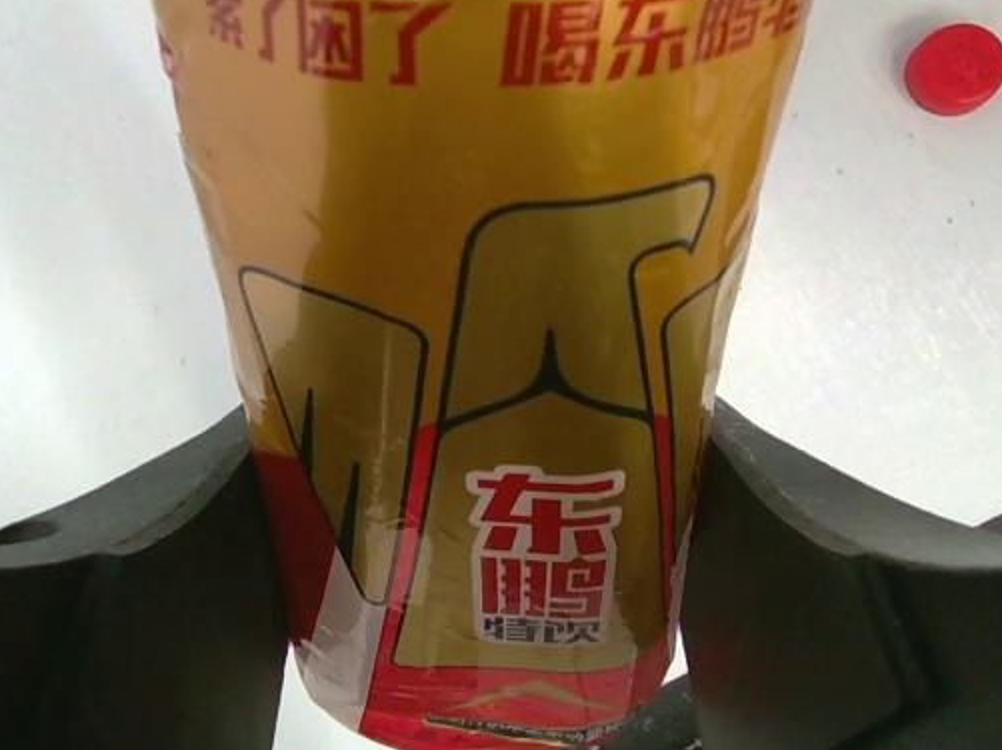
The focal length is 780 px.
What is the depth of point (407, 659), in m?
0.109
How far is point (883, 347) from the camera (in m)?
0.291
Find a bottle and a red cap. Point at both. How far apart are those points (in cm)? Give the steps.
Bottle: pixel (479, 49), depth: about 6.0 cm
Red cap: pixel (959, 69), depth: about 27.9 cm
Gap in the image plane: about 17.8 cm
Depth gap = 27.9 - 6.0 = 21.9 cm
Total distance = sqrt(gap in the image plane^2 + depth gap^2) = sqrt(17.8^2 + 21.9^2) = 28.2 cm
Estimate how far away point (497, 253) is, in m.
0.070
